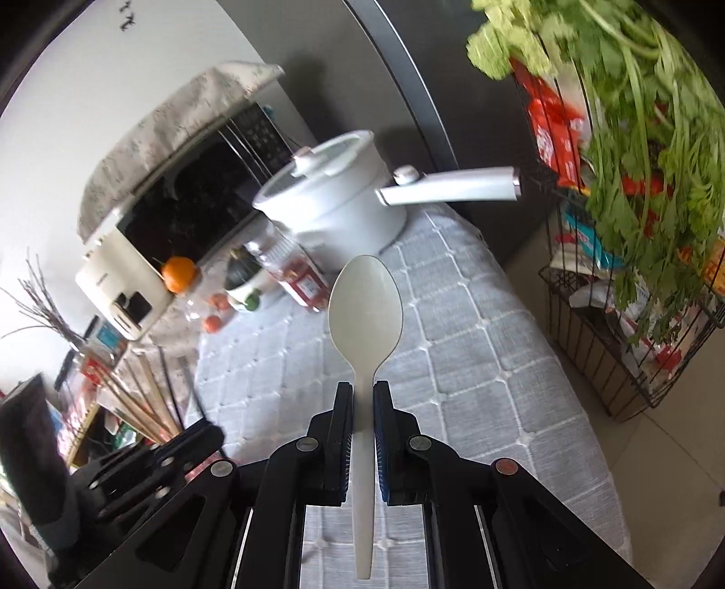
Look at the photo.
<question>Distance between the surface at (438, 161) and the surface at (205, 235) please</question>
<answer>Approximately 0.556 metres.</answer>
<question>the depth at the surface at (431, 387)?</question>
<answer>It's about 0.282 metres away.</answer>
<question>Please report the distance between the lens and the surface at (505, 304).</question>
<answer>About 0.296 metres from the camera.</answer>
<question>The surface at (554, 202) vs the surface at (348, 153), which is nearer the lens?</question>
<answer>It looks like the surface at (348, 153) is nearer.</answer>
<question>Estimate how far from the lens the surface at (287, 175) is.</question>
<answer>Maybe 0.444 metres.</answer>
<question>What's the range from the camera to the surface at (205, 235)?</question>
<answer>About 0.575 metres from the camera.</answer>
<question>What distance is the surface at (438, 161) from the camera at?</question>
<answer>About 0.489 metres.</answer>
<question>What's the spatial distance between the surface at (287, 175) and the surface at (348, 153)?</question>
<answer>Roughly 0.156 metres in a straight line.</answer>
